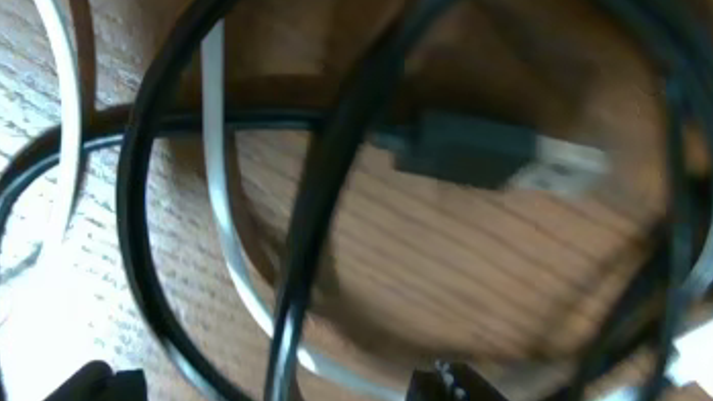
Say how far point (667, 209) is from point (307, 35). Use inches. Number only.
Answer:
3.3
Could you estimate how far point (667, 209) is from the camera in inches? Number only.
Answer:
5.6
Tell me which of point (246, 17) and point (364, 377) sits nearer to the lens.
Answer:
point (246, 17)
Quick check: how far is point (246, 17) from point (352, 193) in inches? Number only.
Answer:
1.5
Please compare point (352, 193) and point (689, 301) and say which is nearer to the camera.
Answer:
point (352, 193)
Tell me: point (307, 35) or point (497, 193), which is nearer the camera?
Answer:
point (307, 35)
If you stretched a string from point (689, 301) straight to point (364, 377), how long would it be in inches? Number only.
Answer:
2.8
